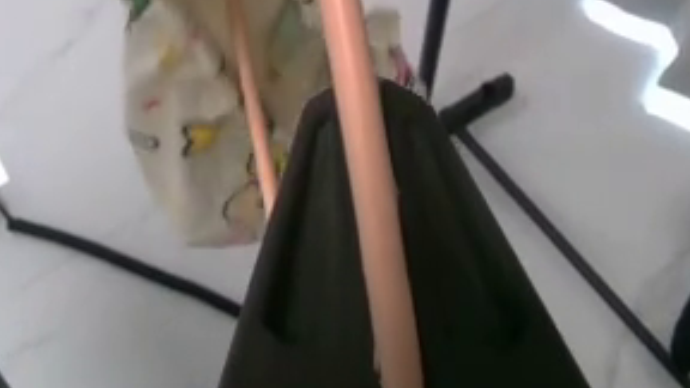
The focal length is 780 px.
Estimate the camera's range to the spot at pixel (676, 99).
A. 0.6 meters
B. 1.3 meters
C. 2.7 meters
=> B
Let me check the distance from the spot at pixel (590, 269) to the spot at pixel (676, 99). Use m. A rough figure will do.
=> 0.3 meters.
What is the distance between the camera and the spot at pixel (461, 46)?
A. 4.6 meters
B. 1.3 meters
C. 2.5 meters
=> B
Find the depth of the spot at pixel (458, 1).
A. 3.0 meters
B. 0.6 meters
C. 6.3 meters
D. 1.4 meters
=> D
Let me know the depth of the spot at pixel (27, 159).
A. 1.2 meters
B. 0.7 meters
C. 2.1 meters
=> A
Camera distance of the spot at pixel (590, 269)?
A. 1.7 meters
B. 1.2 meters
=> B
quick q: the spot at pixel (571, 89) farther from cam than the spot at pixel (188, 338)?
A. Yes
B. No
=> A
